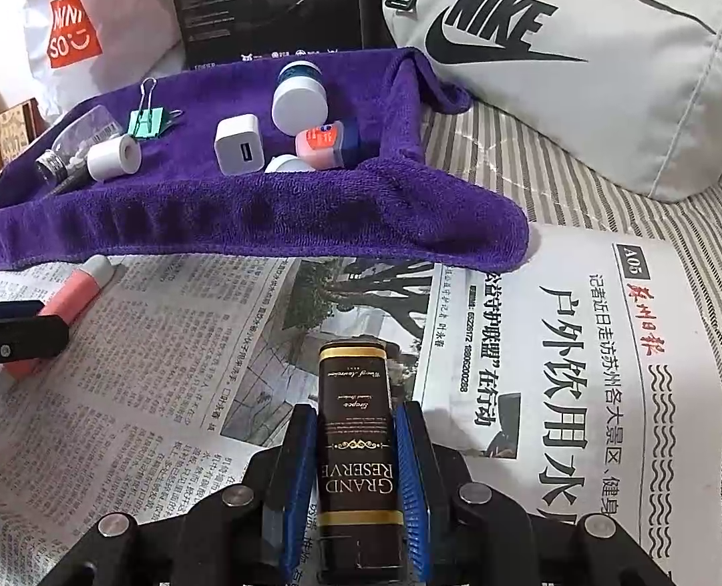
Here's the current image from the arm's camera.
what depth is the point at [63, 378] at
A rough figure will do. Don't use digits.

Fourteen centimetres.

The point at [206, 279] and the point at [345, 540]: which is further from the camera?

The point at [206, 279].

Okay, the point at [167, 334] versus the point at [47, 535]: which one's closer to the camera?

The point at [47, 535].

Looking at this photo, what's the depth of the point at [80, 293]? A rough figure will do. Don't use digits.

Seventeen centimetres.

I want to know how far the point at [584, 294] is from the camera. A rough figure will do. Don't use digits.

Fifteen centimetres.

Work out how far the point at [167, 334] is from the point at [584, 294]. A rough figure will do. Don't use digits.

Seventeen centimetres.

